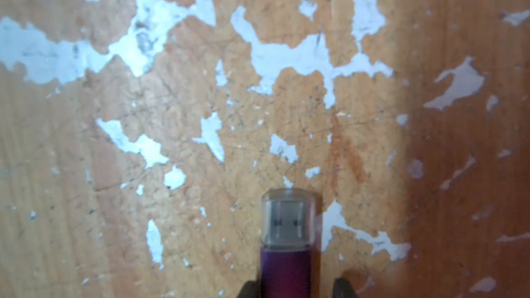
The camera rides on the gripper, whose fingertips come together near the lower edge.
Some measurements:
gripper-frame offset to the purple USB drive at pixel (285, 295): left 0.4 cm, up 0.1 cm, back 0.0 cm
